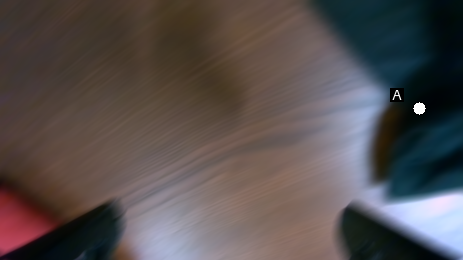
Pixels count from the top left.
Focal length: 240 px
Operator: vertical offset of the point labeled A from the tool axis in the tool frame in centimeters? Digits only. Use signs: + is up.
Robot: 2.7
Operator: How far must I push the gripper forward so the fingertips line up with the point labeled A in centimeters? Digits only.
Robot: 5.4
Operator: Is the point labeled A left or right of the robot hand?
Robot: right
